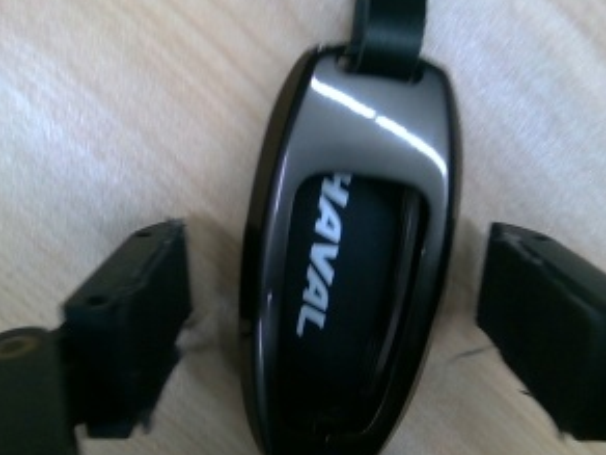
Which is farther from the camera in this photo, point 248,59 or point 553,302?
point 248,59

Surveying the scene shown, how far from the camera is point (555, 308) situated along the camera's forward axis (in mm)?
68

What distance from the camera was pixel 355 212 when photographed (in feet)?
0.301

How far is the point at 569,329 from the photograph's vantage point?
0.065 meters

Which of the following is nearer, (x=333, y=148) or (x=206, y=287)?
(x=333, y=148)

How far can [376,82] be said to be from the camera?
0.080 m

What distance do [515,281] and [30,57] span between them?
10.4 centimetres

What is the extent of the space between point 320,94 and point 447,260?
39mm

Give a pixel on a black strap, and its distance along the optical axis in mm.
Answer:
[389,19], 79 mm

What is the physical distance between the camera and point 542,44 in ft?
0.314

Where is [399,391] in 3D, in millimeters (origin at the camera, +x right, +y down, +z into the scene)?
(20, 34, 94)

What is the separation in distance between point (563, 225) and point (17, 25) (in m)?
0.124

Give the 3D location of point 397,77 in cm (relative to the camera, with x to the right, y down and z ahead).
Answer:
(1.7, -2.7, 8.1)

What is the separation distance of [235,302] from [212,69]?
0.051 metres

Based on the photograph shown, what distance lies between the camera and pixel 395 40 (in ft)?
0.258

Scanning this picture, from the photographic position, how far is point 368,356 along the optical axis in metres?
0.097

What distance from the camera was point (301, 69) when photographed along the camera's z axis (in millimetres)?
82
